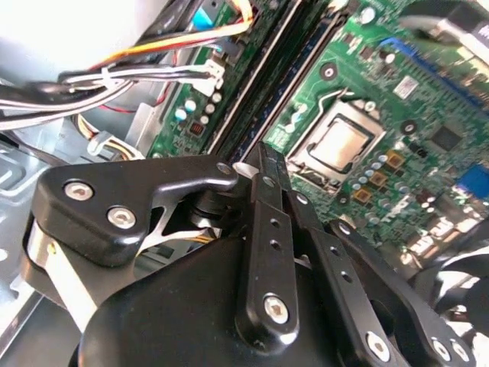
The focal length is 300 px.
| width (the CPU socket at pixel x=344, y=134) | 48 millimeters |
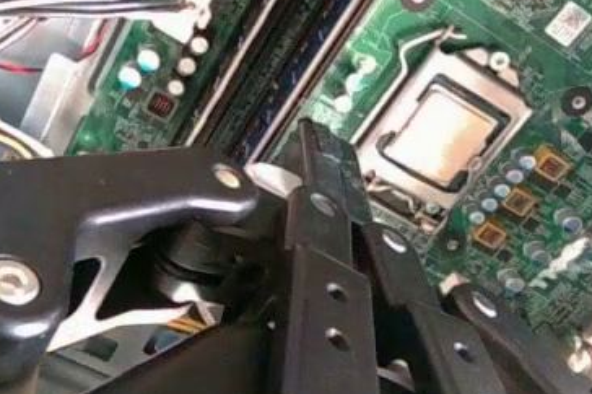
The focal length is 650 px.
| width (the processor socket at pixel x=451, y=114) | 65 millimeters |
